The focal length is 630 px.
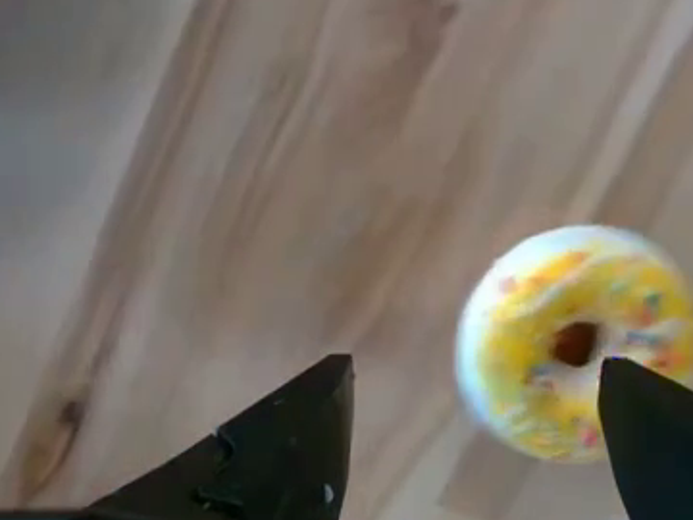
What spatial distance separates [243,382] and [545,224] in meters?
0.082

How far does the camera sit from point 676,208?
0.145 meters

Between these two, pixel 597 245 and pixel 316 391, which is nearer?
pixel 316 391

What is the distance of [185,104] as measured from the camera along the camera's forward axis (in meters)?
0.139

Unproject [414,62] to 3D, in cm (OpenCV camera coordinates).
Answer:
(1.5, -4.3, 13.8)

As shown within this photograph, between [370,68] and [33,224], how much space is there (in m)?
0.080

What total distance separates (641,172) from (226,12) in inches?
3.96

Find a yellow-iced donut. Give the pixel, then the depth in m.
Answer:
[582, 338], 0.132 m

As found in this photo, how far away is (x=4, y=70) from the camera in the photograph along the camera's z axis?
137mm

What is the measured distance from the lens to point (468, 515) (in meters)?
0.162

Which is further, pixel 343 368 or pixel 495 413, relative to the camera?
pixel 495 413

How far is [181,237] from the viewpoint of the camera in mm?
144

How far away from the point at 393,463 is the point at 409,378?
2.3cm

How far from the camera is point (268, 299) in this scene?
0.485 feet

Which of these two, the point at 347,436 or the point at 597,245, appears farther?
the point at 597,245

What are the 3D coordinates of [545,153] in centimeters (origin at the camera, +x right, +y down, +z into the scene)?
(4.7, -2.5, 14.2)

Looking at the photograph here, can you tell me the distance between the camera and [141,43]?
0.446ft

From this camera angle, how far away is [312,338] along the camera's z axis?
150 millimetres
